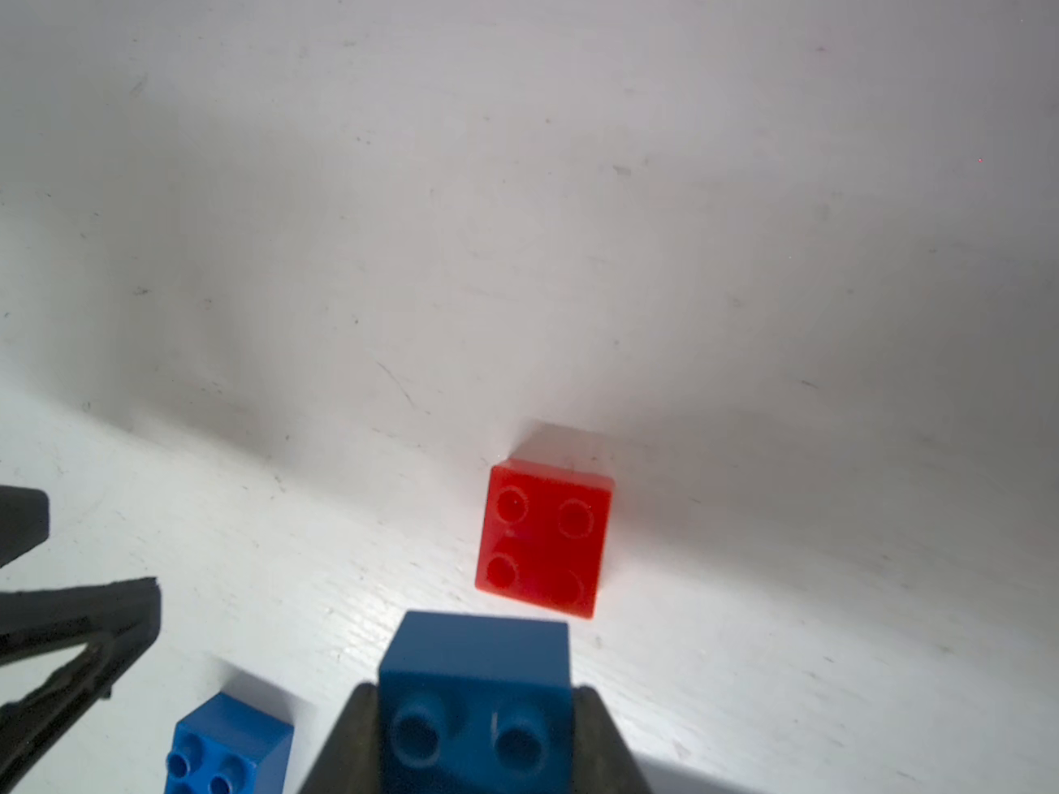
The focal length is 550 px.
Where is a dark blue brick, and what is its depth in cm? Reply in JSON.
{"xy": [226, 762], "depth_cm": 16.7}
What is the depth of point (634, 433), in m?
0.15
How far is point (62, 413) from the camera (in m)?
0.20
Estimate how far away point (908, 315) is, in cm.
13.2
